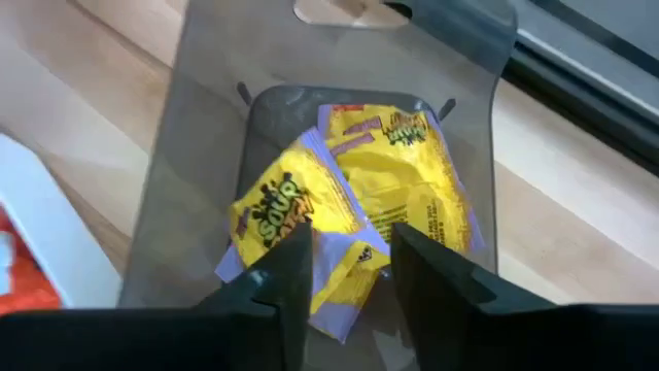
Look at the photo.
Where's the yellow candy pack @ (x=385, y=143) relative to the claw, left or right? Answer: Right
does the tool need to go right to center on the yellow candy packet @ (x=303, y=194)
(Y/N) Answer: N
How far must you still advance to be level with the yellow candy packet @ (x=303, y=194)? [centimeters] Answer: 4.5 centimeters
